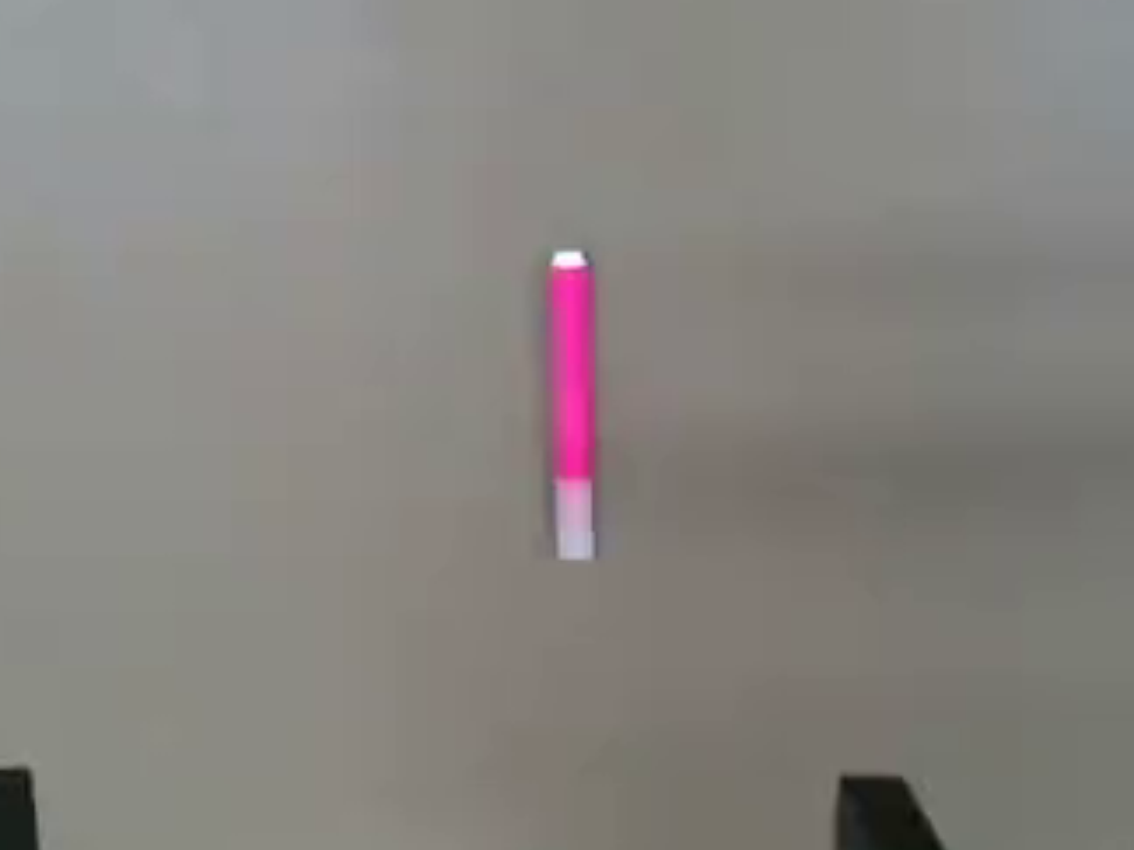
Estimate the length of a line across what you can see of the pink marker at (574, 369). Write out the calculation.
Physical span ≈ 13.3 cm
Opposite edges: (574, 253), (574, 561)
Span in the image = 561 − 253 = 308 px
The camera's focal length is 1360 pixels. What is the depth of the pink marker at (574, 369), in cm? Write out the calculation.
Depth = focal length × physical span ÷ span in the image = 1360 × 13.3 ÷ 308 = 58.7 cm
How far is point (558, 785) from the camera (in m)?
0.61
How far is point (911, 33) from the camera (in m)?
0.56
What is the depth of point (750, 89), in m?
0.56
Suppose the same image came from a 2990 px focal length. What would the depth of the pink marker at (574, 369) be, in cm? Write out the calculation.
Depth = focal length × physical span ÷ span in the image = 2990 × 13.3 ÷ 308 = 129.1 cm
